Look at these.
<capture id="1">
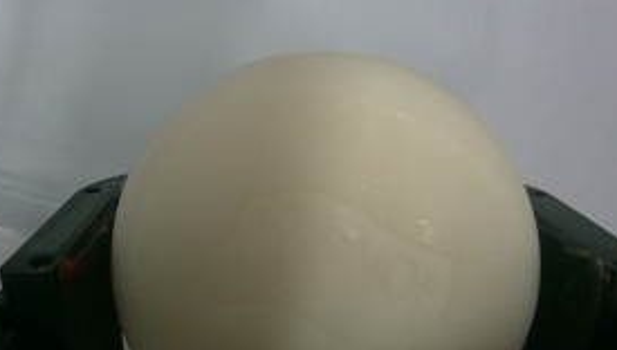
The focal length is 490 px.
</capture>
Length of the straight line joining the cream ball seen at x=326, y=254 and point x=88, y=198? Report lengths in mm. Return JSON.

{"value_mm": 47}

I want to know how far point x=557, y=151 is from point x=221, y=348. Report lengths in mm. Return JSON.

{"value_mm": 113}

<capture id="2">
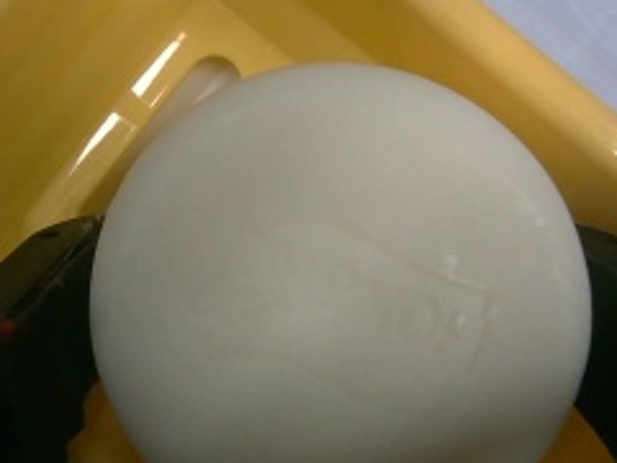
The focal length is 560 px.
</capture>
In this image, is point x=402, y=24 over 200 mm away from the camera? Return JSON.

{"value": false}

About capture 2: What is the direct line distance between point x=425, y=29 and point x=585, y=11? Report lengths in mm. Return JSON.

{"value_mm": 48}

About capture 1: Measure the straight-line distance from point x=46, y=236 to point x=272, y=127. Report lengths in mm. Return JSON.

{"value_mm": 39}

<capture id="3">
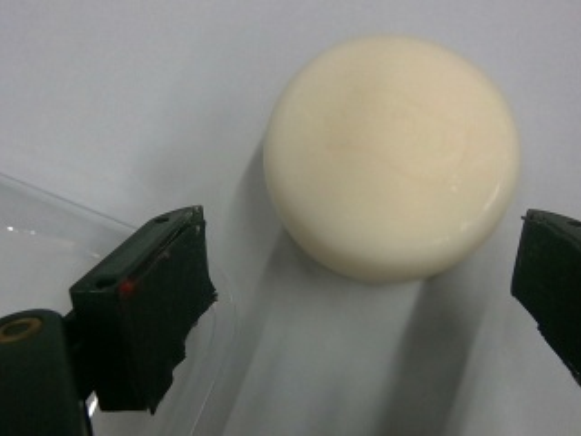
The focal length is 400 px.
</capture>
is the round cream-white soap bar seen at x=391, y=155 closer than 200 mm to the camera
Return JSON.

{"value": true}

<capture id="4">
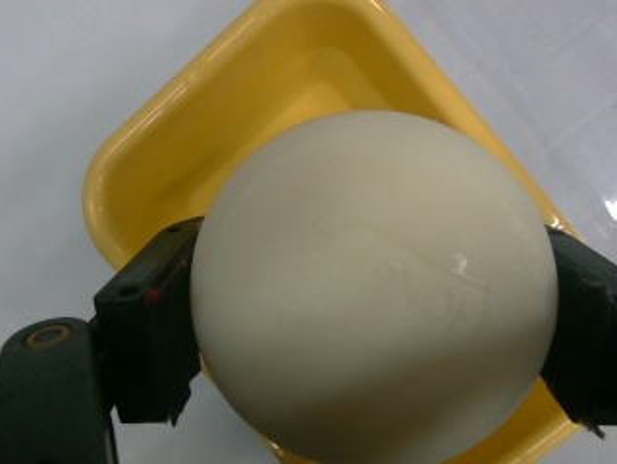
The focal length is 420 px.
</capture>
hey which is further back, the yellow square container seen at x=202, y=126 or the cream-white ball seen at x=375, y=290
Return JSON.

{"value": "yellow square container"}

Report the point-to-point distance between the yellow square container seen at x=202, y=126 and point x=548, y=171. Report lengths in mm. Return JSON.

{"value_mm": 106}

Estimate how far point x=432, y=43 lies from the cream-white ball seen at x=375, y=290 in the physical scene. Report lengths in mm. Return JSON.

{"value_mm": 98}

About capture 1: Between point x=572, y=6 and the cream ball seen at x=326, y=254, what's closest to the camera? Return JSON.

{"value": "cream ball seen at x=326, y=254"}

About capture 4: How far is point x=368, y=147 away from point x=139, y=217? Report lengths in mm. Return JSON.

{"value_mm": 78}

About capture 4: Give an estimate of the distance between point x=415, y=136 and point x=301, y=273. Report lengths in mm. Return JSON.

{"value_mm": 30}

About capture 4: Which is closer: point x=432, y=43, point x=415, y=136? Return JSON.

{"value": "point x=415, y=136"}

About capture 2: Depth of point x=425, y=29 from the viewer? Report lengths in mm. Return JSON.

{"value_mm": 87}

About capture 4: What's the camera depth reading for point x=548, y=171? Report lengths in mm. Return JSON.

{"value_mm": 130}

